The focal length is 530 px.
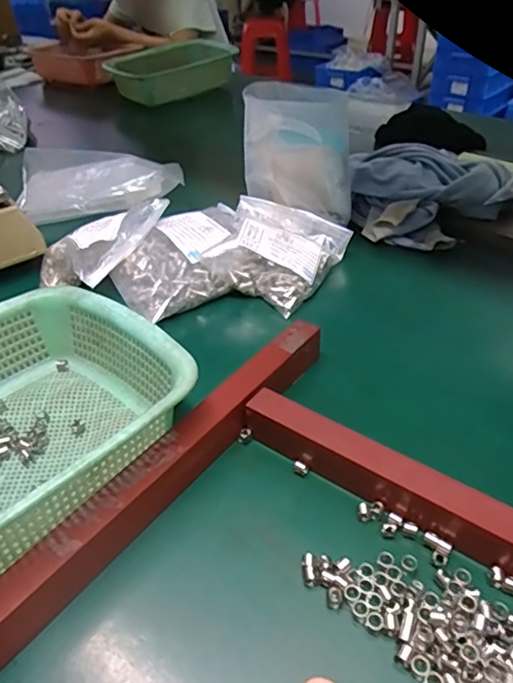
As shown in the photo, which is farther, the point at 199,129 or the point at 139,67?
the point at 199,129

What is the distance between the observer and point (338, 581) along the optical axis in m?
0.335

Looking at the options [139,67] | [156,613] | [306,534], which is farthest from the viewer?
[139,67]

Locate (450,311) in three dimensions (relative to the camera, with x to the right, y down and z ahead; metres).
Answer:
(0.221, -0.034, 0.599)

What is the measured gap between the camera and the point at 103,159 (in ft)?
2.711

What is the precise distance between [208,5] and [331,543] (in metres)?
1.531

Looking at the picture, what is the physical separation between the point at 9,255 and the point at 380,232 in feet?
1.521

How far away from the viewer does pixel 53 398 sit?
18.65 inches

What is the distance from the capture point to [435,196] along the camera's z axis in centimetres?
66.9

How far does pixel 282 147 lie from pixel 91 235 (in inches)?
10.08

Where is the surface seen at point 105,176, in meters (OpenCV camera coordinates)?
(-0.234, -0.256, 0.814)

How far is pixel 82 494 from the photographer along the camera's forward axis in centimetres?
35.4

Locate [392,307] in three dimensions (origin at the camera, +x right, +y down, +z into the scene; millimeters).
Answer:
(155, -39, 603)

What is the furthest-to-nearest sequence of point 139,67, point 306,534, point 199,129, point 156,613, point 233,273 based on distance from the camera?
1. point 199,129
2. point 139,67
3. point 233,273
4. point 306,534
5. point 156,613

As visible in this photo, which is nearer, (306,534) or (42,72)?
(306,534)

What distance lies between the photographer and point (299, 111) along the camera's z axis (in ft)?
1.908

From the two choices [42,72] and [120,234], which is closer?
[120,234]

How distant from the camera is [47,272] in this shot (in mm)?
640

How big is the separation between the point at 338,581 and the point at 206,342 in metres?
0.329

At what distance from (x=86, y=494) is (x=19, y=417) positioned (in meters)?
0.140

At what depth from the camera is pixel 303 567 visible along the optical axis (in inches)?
13.51

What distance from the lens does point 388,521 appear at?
0.367 metres

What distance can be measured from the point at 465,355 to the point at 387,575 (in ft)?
1.025
